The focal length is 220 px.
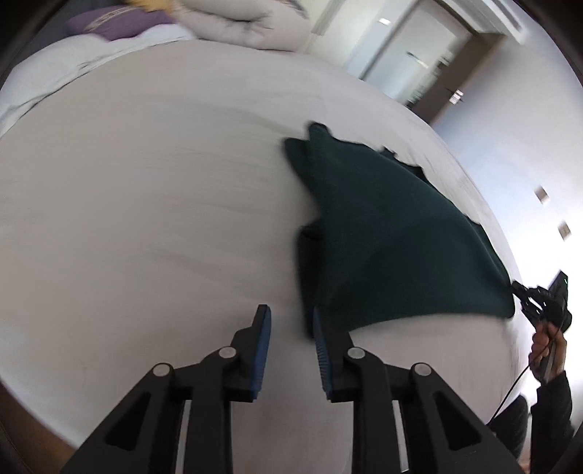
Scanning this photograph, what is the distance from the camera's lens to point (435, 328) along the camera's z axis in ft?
0.62

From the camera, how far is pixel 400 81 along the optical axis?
243.4cm

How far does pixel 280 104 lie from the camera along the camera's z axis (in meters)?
0.32

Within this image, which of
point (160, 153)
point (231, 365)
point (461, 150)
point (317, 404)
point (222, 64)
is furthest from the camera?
point (461, 150)

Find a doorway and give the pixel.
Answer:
(419, 55)

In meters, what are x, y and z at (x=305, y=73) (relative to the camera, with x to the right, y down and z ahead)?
(0.038, -0.588, 0.578)

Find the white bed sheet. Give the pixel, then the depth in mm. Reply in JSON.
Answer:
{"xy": [146, 219], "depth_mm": 131}

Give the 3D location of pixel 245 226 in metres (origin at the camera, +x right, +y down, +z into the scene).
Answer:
(-0.036, -0.016, 0.163)

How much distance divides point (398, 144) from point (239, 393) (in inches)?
23.22

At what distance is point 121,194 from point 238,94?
27.0 cm

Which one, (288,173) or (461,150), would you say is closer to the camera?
(288,173)

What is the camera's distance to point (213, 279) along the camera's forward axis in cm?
13.2

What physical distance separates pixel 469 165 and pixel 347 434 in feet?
7.05

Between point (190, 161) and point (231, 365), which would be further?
point (190, 161)

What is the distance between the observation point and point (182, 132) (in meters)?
0.19

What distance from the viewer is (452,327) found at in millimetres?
202

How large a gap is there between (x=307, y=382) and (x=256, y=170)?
18.3 cm

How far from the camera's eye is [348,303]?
15.1 centimetres

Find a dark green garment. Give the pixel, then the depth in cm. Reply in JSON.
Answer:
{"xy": [383, 233], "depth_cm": 19.9}

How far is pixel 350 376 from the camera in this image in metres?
0.07
